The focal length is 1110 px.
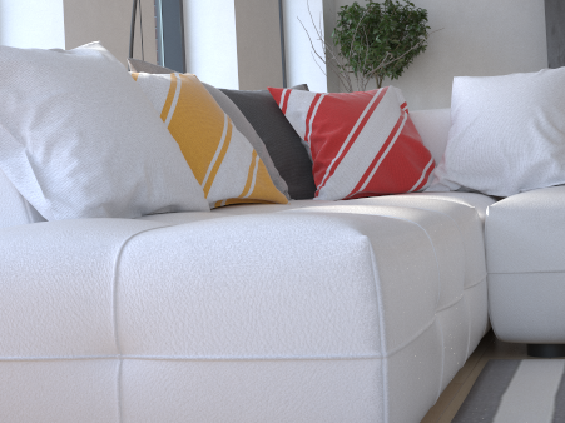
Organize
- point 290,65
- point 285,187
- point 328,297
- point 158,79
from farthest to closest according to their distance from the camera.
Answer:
1. point 290,65
2. point 285,187
3. point 158,79
4. point 328,297

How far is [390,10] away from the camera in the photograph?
29.3ft

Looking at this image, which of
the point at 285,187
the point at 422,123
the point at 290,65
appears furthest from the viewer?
the point at 290,65

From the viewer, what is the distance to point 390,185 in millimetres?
3540

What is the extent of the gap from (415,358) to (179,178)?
0.90 metres

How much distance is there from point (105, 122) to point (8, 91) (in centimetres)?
21

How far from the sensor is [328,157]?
351 centimetres

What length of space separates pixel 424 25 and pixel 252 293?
756 cm

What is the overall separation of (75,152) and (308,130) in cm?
145

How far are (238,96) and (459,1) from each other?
5.89 meters

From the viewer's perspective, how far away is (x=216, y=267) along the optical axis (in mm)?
1647

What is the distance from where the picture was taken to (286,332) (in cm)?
161

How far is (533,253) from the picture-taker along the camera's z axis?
2.83 meters

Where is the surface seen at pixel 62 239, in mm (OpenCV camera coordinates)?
(-353, 45, 1778)

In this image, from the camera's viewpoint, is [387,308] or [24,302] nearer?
[387,308]

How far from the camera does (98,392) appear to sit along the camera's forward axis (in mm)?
1705

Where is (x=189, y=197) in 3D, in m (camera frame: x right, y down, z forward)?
(-0.21, -0.03, 2.51)

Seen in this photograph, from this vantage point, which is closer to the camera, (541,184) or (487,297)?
(487,297)

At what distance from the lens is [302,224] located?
167 centimetres

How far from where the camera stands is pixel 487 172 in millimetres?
3501

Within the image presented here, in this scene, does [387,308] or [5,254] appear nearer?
[387,308]

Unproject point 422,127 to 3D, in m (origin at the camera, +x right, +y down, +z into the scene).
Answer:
(0.48, -0.29, 3.83)

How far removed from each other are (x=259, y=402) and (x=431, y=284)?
1.56 ft
